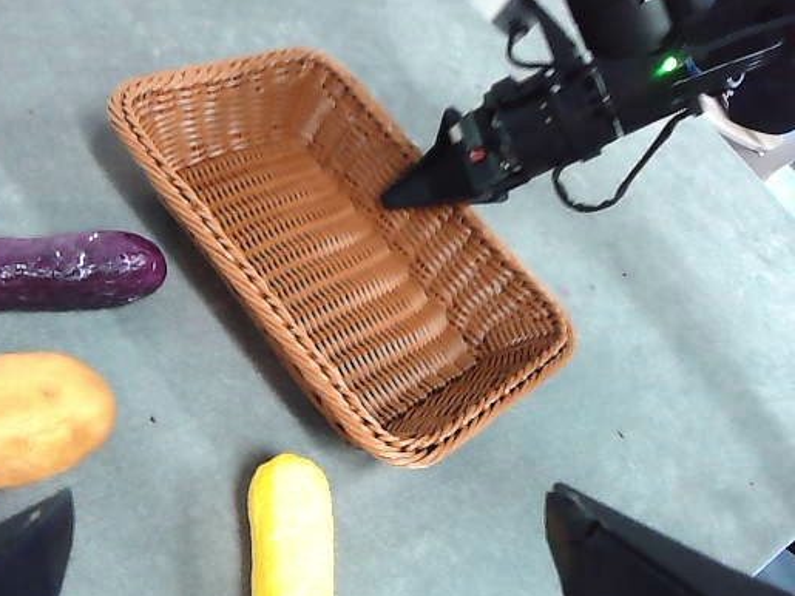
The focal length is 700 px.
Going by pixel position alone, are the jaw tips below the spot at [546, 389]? Yes.
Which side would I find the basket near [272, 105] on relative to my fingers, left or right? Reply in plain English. Horizontally, the basket near [272, 105] is offset from the gripper to the left.
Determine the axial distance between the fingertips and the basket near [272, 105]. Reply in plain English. To be level with the basket near [272, 105], the gripper must still advance 44.2 centimeters.
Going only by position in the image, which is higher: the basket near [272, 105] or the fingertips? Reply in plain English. The basket near [272, 105] is higher in the image.
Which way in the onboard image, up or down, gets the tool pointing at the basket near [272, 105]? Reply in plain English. To point right at the basket near [272, 105], the image-frame shift for the gripper is up.
